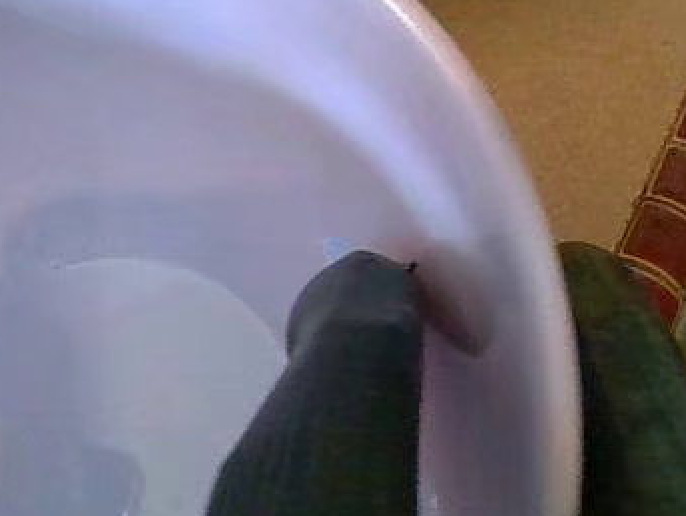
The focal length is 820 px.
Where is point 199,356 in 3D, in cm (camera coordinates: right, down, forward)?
(-2.1, 1.5, 12.3)

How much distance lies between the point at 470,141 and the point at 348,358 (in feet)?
0.07

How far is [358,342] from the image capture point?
0.07 metres

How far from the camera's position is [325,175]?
10.0 cm

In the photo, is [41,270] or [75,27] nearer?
[75,27]

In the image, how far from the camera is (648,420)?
0.06 m

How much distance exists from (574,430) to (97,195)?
3.27 inches

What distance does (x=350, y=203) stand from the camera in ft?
0.33

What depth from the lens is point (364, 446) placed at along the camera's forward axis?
6.1 centimetres

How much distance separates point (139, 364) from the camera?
12.6cm

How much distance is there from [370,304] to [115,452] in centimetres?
7.1

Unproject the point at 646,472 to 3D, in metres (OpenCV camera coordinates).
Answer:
(0.022, 0.016, 0.058)

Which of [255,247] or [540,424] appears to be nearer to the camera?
[540,424]

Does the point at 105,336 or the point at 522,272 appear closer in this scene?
the point at 522,272

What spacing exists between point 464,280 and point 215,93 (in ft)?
0.14

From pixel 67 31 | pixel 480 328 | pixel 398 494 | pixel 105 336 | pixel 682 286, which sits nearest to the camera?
pixel 398 494

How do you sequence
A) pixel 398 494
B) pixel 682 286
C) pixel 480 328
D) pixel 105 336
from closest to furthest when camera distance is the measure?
pixel 398 494
pixel 480 328
pixel 105 336
pixel 682 286

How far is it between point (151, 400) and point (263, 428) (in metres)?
0.07

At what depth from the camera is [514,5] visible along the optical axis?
0.26 m

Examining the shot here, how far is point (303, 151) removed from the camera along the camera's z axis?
0.10 meters

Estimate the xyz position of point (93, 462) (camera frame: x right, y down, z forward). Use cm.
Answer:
(-3.9, 3.2, 12.9)

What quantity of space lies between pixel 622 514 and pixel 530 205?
0.03 metres

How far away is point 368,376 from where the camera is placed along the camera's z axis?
6.6cm
